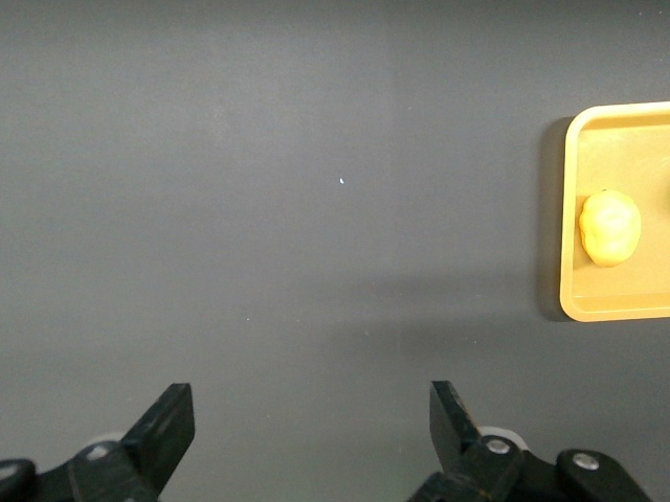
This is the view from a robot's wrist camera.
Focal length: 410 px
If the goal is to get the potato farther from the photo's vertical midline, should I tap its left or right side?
left

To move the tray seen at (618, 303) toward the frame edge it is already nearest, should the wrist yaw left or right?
left

